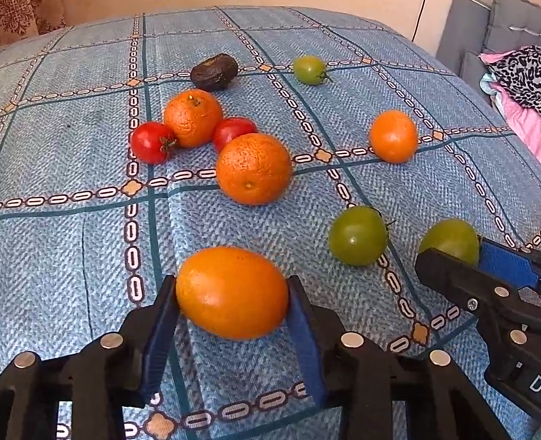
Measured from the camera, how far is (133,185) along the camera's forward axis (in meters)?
0.162

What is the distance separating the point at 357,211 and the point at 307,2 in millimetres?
1148

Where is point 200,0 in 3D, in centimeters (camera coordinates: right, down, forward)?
(-21.8, -77.2, 83.3)

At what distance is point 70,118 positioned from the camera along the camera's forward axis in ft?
0.615

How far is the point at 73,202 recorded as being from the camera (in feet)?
0.479

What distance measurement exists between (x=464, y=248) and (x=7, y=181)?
271 mm

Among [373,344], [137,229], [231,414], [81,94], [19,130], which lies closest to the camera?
[373,344]

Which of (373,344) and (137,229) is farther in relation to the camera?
(137,229)

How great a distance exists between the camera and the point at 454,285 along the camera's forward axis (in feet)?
0.349

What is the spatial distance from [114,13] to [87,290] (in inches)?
42.90

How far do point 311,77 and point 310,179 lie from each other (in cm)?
12.1

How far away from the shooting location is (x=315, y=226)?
0.534ft

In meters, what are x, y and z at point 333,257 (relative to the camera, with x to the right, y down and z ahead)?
(0.033, 0.019, 0.153)

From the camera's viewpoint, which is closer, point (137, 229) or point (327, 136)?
point (137, 229)

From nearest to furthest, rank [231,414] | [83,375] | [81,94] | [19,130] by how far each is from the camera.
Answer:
1. [83,375]
2. [231,414]
3. [19,130]
4. [81,94]

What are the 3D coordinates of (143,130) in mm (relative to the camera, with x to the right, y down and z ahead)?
(-72, -52, 157)

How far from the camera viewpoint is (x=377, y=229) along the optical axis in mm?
138

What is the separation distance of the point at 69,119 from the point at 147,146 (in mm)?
97

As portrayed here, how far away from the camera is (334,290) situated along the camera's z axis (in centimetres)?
14.3

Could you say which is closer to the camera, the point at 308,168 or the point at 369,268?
the point at 369,268

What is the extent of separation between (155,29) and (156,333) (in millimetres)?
380

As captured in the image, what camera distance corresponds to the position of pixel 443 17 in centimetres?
104.9

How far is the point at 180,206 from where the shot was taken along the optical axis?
6.12 inches
